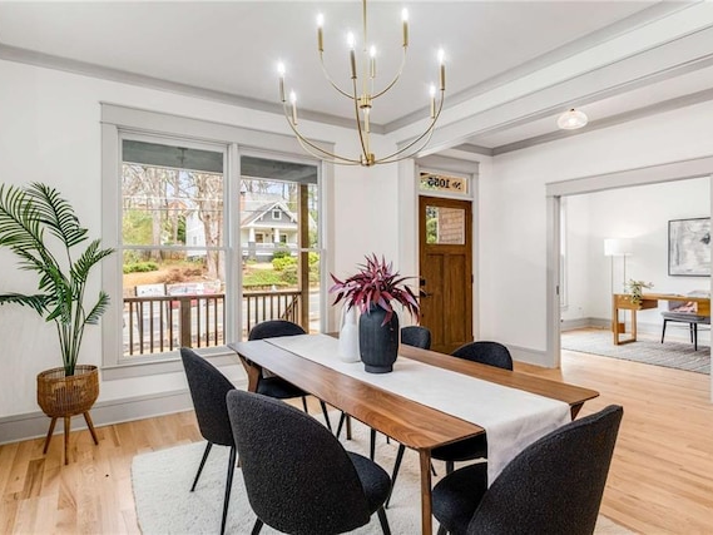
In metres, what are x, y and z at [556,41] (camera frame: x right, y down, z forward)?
(1.37, -1.54, 2.88)

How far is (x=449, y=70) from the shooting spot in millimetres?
3324

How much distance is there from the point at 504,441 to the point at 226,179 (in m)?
3.42

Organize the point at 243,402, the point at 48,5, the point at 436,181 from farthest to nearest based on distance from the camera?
the point at 436,181 > the point at 48,5 > the point at 243,402

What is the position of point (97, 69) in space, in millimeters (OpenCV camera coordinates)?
(-1999, -1527, 3313)

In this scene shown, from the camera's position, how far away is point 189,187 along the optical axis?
12.6 feet

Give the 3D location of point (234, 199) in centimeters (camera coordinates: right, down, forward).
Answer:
(-113, -63, 398)

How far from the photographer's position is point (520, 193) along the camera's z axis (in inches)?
215

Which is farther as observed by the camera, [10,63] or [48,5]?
[10,63]

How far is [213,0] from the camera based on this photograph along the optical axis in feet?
8.15

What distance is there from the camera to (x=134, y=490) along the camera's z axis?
237 centimetres

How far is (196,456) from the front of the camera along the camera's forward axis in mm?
2762

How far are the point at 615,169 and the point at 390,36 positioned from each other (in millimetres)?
3031

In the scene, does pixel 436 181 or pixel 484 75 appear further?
pixel 436 181

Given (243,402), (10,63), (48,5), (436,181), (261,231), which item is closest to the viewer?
(243,402)

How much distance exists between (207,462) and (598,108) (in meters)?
4.63

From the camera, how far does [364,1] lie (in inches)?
89.1

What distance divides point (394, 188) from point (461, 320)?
200cm

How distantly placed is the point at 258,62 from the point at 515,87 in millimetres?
1998

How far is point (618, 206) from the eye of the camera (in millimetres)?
7502

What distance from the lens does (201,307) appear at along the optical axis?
392 centimetres

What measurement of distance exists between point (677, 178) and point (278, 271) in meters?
3.93
